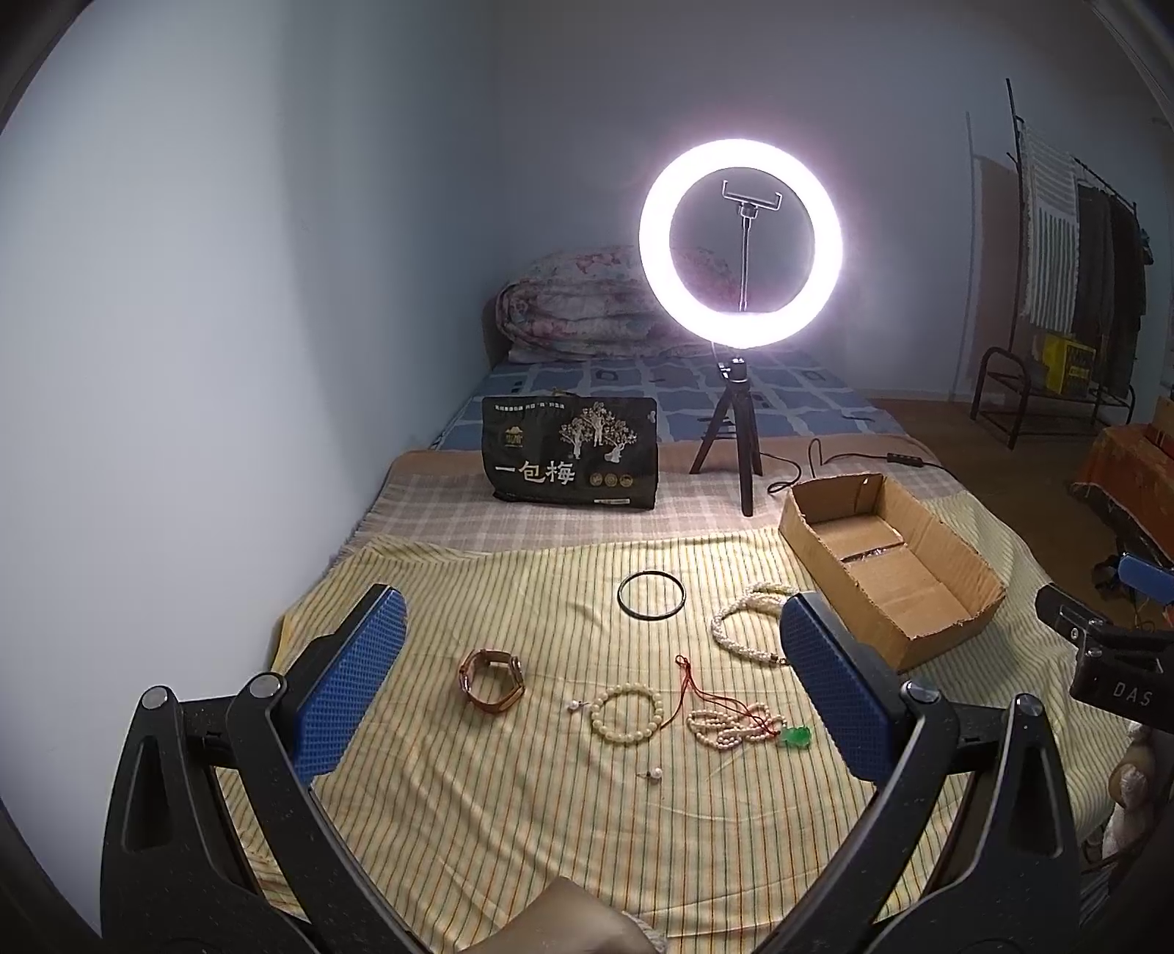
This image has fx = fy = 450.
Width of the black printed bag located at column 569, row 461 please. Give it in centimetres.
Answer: Something like 14.7 centimetres.
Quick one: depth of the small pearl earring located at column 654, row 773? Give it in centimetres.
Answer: Approximately 28.1 centimetres.
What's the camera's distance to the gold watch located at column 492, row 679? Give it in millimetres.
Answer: I'd estimate 370 millimetres.
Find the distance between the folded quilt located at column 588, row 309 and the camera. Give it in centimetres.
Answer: Its depth is about 125.0 centimetres.
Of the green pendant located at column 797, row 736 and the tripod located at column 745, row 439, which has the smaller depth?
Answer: The green pendant, I think.
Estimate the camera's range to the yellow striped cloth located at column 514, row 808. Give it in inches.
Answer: The yellow striped cloth located at column 514, row 808 sits about 10.3 inches away.
